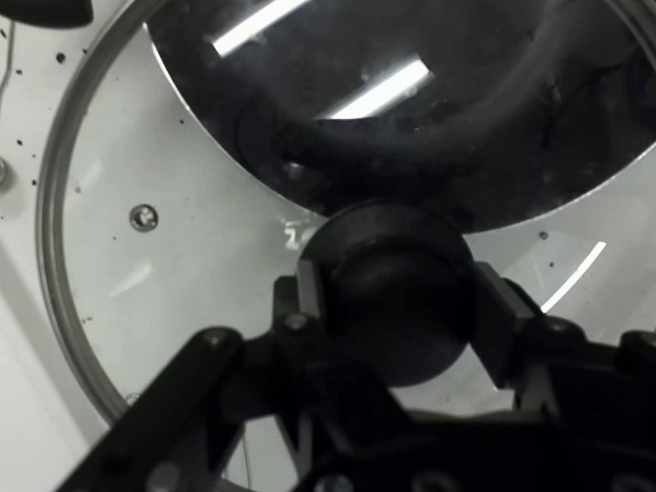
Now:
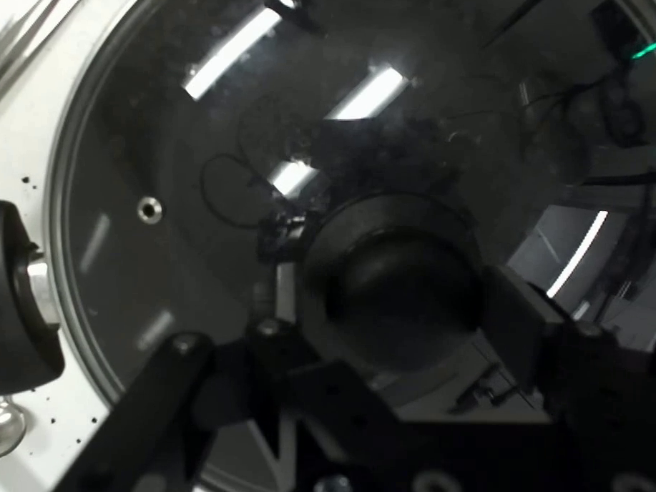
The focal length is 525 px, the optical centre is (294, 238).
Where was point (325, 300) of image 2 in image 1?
moved
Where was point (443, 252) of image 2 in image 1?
moved
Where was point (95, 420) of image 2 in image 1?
[82, 194]
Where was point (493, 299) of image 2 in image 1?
on the gripper
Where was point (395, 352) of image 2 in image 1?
moved
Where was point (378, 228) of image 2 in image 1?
moved
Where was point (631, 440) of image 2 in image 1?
on the gripper
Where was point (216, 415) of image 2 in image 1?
on the gripper
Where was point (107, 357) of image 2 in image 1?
out of view
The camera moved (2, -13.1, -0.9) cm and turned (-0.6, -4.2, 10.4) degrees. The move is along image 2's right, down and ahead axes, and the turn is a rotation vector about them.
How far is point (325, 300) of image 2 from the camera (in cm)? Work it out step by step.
Match in image 1: it moved, so can't triangulate
Depth by eye ~ 15.7 cm
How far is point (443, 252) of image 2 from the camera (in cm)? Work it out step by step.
Match in image 1: it moved, so can't triangulate
Depth by eye ~ 15.1 cm
